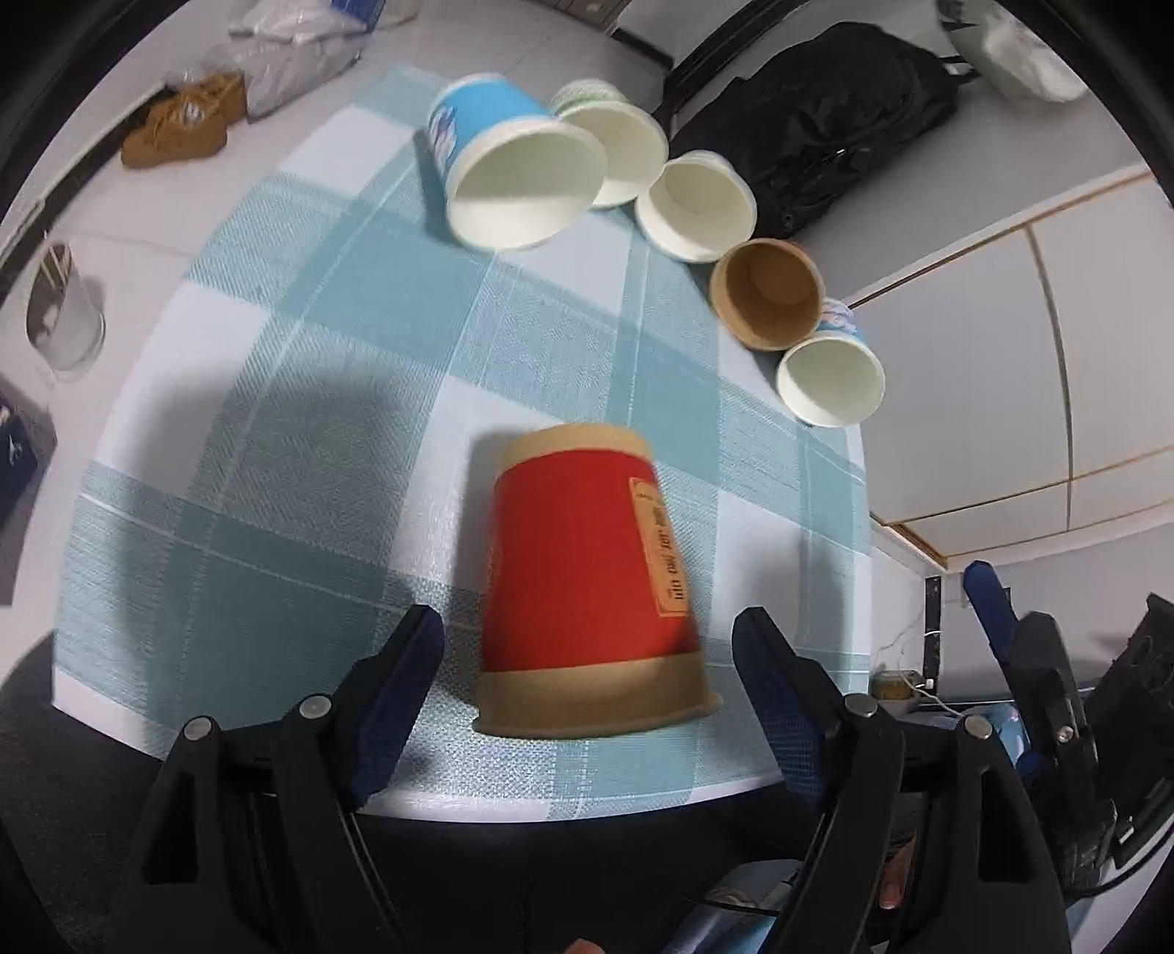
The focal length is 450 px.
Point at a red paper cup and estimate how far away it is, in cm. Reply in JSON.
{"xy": [588, 634], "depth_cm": 10.3}
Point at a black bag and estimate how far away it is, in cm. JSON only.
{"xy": [821, 150], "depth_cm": 34.5}
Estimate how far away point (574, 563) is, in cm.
11.1
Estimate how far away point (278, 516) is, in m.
0.118
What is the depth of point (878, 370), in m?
0.228
